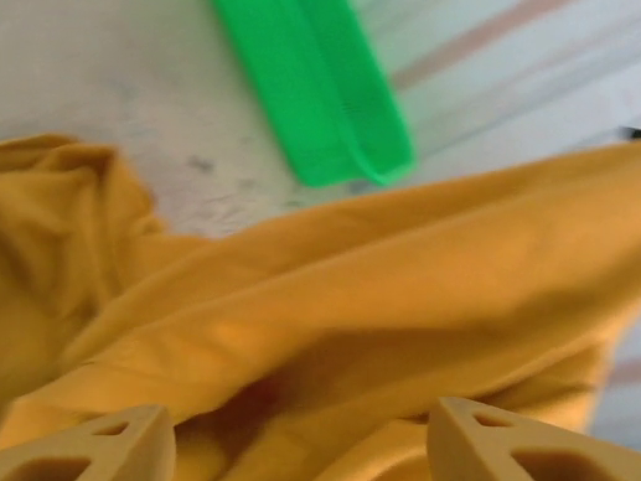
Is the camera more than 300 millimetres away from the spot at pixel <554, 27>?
Yes.
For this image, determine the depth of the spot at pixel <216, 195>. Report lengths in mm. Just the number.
448
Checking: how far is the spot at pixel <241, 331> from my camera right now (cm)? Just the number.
17.6
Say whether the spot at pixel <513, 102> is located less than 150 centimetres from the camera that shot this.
Yes.
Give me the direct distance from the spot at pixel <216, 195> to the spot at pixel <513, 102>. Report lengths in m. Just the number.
0.467
